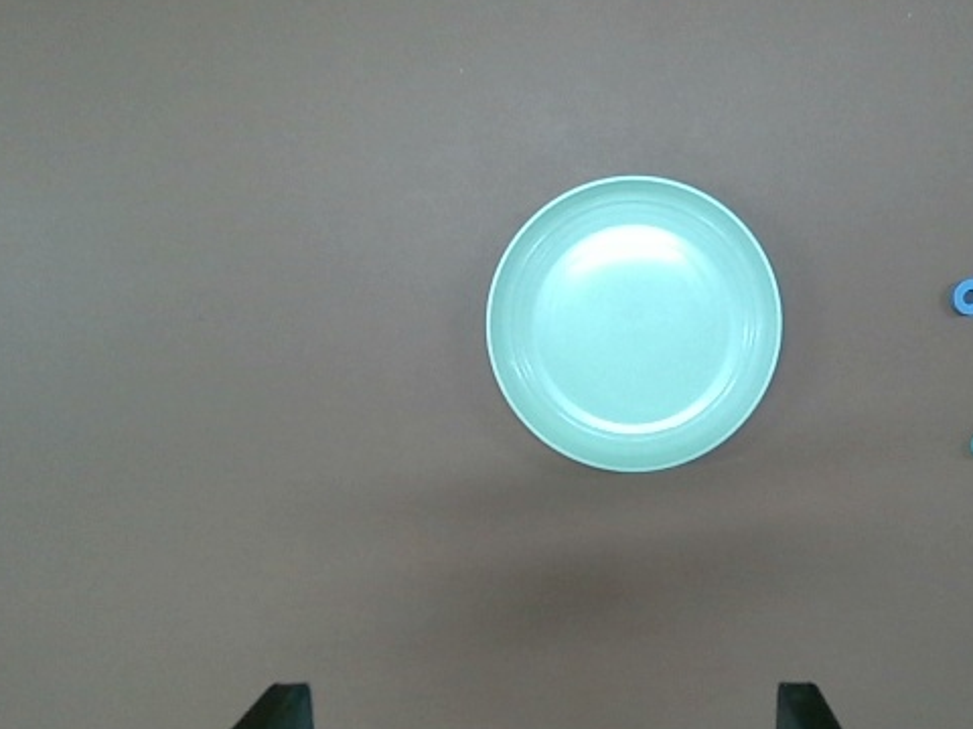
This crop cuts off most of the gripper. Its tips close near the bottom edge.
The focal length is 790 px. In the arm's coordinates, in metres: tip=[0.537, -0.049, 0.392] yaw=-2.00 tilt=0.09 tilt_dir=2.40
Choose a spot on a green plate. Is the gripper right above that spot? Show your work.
Green plate: at (633, 308)
Going straight down, the gripper lands at: (596, 397)
Error right in the picture ≈ 0.027 m
Error up in the picture ≈ 0.062 m
Picture right, in the arm's axes = (cos(yaw), sin(yaw)) = (cos(-2.00), sin(-2.00)) = (-0.416, -0.909)
Picture up, in the arm's axes = (-sin(yaw), cos(yaw)) = (0.909, -0.416)
Move = error right · picture right + error up · picture up = 0.027 · (-0.416, -0.909) + 0.062 · (0.909, -0.416) = (0.045, -0.050) m
Goal = tip + move = (0.537, -0.049) + (0.045, -0.050) = (0.582, -0.099) m
Length of the move = √(0.045² + (-0.050)²) = 0.067 m
Lined up (within 0.02 m)? 0.067 ≥ 0.02, so no
